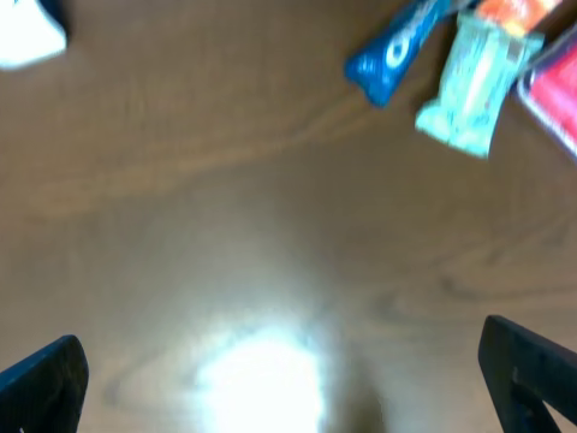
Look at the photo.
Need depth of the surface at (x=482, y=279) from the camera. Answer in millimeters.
~434 millimeters.

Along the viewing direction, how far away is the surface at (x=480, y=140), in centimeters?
~40.2 centimeters.

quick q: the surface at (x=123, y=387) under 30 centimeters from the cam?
No.

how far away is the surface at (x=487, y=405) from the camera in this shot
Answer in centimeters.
~43.9 centimeters.

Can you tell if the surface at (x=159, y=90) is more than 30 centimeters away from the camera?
Yes.

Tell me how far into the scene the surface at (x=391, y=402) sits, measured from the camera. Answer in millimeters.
~442 millimeters.

